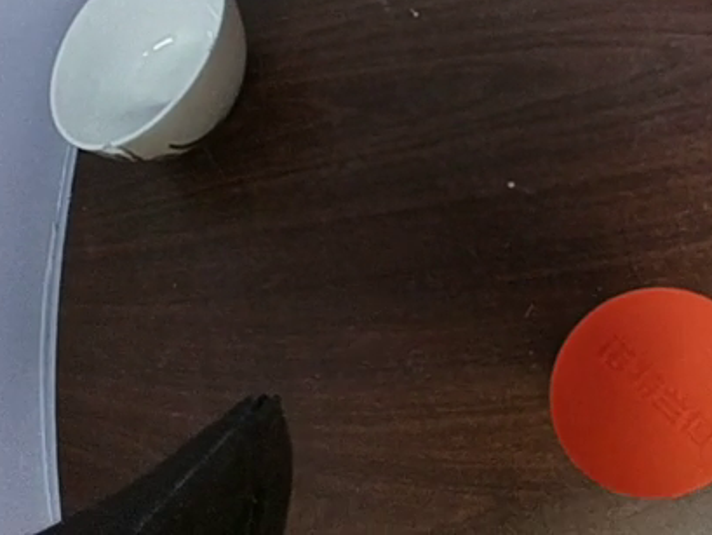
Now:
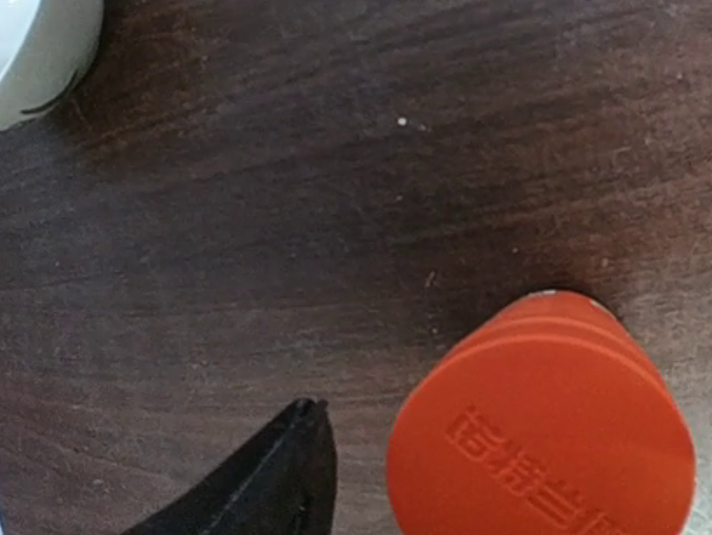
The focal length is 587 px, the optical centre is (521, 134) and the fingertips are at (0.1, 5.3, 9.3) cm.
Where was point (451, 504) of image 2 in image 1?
[597, 409]
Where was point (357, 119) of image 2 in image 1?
[473, 181]
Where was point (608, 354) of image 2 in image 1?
[709, 311]
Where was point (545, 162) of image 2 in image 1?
[625, 221]
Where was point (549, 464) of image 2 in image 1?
[667, 379]
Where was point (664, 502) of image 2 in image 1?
out of view
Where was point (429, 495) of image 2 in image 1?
[581, 404]
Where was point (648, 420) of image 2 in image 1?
out of view
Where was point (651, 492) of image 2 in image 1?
out of view
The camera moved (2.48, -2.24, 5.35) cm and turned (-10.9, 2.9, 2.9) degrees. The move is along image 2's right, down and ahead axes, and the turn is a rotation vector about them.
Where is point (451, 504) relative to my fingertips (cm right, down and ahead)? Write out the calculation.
Match in image 1: (597, 409)
Lens distortion: too large to triangulate
Estimated depth ≈ 8.2 cm
Right of the camera ≈ -1.1 cm
Down from the camera ≈ 6.0 cm
Offset = (right, down, depth) - fingertips = (-1.1, 6.0, 8.2) - (0.1, 5.3, 9.3) = (-1.2, 0.7, -1.1) cm
Between the fingers? yes
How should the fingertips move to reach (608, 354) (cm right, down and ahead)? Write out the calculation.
Match in image 1: (709, 311)
Lens distortion: large, but it mostly cancels out here
Corrected for the turn = (709, 311) rotated by (10.9, -2.9, -2.9) degrees = (676, 184)
Parallax in y = 184 - 354 = -170 px
Pixels from centre = 184 - 134 = 50 px
Depth = (focal length * move down - pixels from centre * move ahead) / parallax = (587 * (-2.24) - 50 * 5.35) / (-170) = (-1314.88 - 267.5) / (-170) = -1582.38 / (-170) = 9.3 cm
Right of the camera ≈ 1.5 cm
Down from the camera ≈ 3.7 cm
Offset = (right, down, depth) - fingertips = (1.5, 3.7, 9.3) - (0.1, 5.3, 9.3) = (1.4, -1.6, 0.0) cm
Between the fingers? maybe
